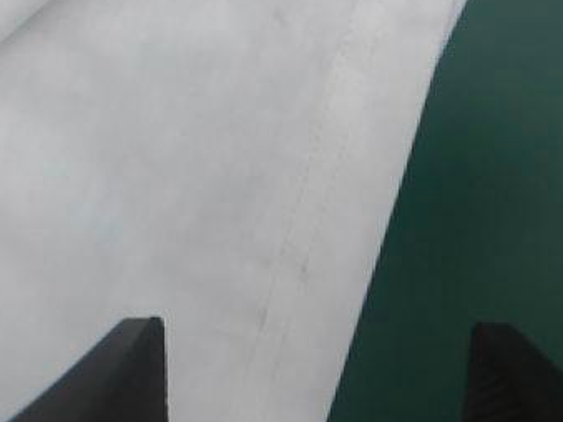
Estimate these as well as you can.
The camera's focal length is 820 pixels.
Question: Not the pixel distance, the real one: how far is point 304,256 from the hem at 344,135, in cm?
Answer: 3.0

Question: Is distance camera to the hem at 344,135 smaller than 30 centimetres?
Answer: Yes

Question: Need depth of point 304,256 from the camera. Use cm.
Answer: 19.1

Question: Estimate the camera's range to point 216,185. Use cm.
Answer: 19.1

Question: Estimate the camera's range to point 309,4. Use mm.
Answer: 181

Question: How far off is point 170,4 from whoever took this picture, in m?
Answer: 0.184

